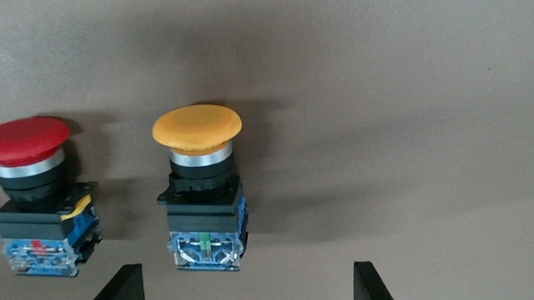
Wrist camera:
Operator: Rotating the image by a half turn, which half holds the red button at (30,184), left or right?
Robot: right
Operator: Suppose the yellow button at (200,184) and the red button at (30,184) trade spots. Would the yellow button at (200,184) then be the one farther right in the image?
Robot: no
